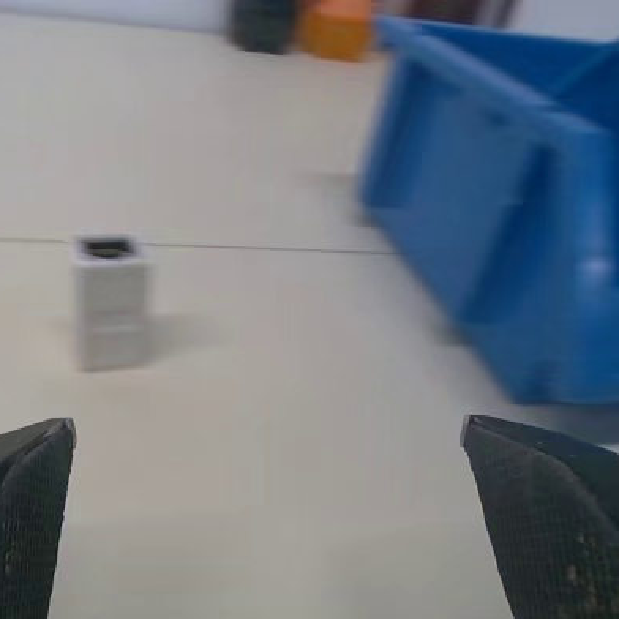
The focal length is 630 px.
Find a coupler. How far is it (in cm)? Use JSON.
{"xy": [109, 299], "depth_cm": 17.0}
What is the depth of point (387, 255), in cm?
26.6
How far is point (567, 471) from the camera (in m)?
0.073
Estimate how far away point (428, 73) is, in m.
0.237
